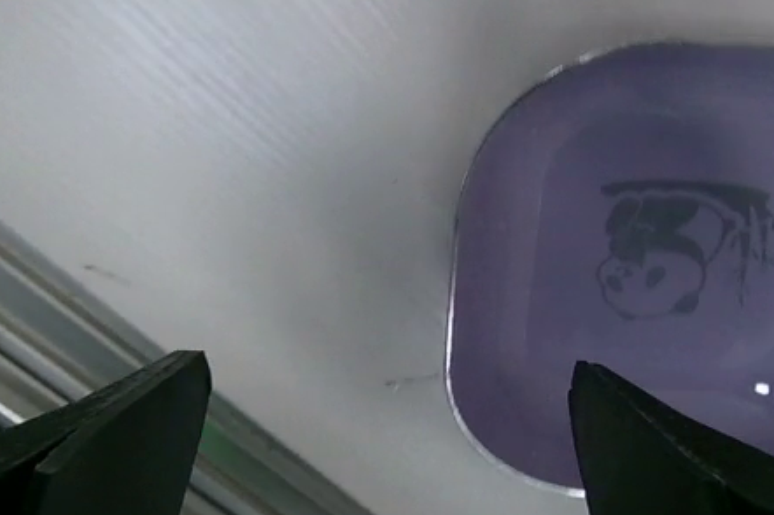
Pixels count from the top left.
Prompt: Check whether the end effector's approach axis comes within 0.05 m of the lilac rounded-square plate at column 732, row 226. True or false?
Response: false

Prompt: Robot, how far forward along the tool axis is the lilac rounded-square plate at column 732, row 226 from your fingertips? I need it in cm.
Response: 7.0 cm

